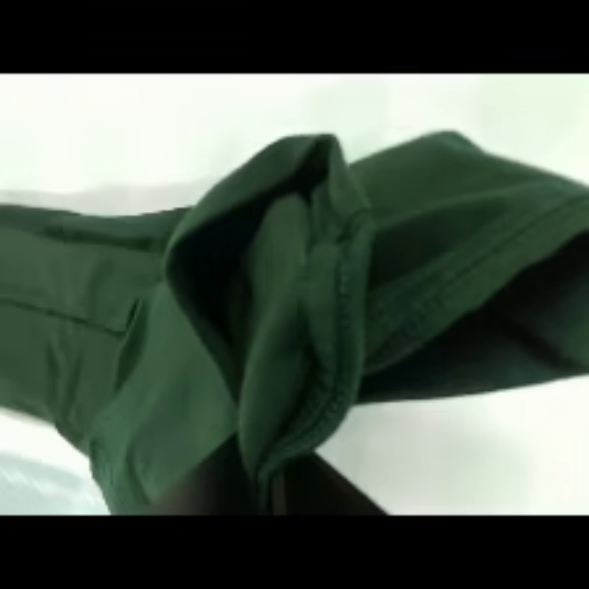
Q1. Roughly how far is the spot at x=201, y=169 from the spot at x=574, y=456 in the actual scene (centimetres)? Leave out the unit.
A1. 23.2

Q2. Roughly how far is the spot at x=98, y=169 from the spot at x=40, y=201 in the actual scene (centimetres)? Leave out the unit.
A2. 5.8

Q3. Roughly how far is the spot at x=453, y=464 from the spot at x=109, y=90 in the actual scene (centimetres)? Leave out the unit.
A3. 28.4

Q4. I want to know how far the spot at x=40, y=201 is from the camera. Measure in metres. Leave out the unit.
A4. 0.406

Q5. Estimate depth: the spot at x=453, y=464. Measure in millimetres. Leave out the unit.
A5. 288

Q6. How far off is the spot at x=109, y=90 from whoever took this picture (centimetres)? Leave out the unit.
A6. 36.0

